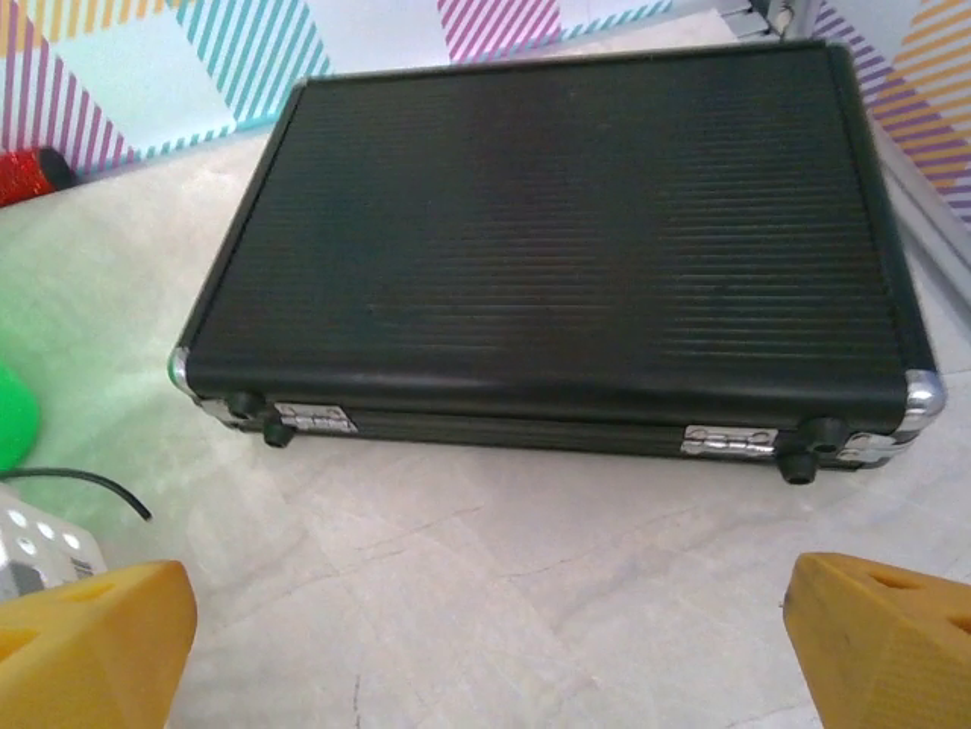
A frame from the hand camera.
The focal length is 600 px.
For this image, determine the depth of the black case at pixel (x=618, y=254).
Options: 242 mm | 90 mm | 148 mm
242 mm
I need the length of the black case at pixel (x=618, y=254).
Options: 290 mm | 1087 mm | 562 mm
290 mm
